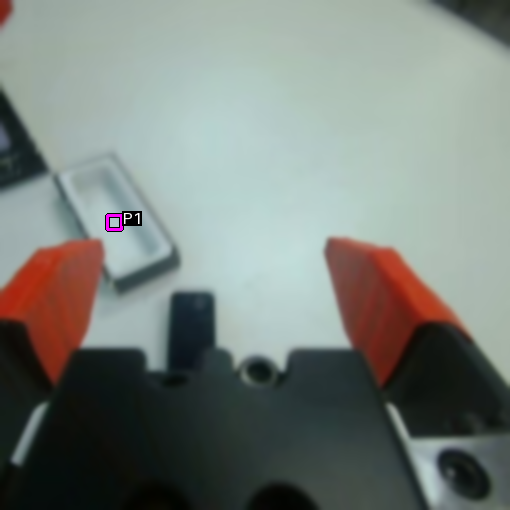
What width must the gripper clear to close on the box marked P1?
4.6 cm
